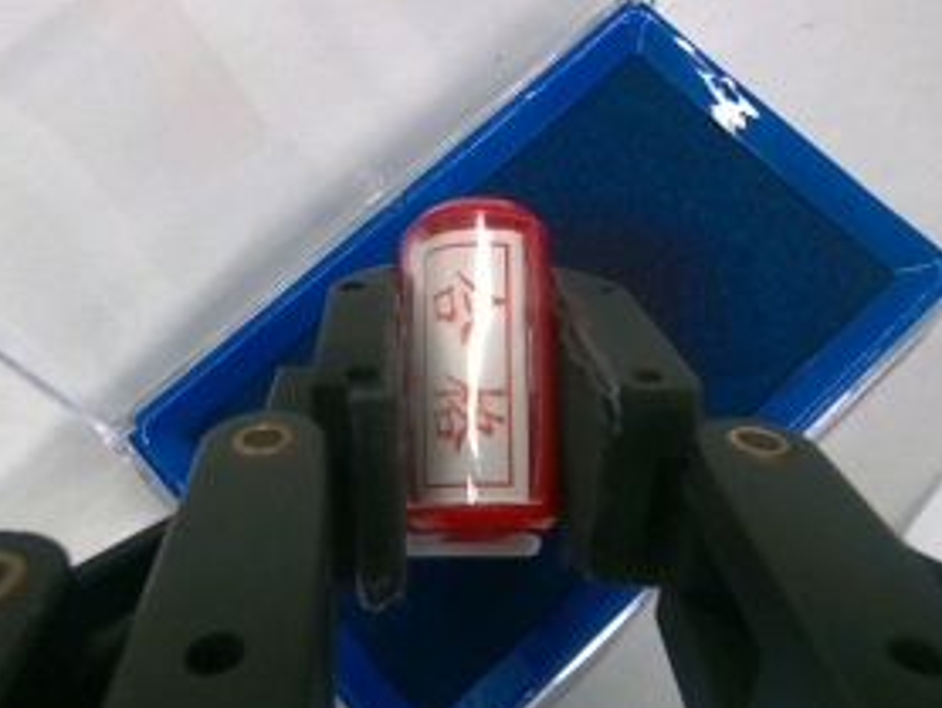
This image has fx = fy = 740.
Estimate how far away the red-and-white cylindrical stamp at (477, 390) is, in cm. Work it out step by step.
Actual size ≈ 4.7 cm
Edge pixels: (470, 201), (483, 540)
Apparent size = √((483 - 470)² + (540 - 201)²) = 339 px
Depth = focal length × actual size / apparent size = 740 × 4.7 / 339 = 10.3 cm
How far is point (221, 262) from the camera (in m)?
0.156
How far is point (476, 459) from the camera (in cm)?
9.8
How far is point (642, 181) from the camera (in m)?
0.140
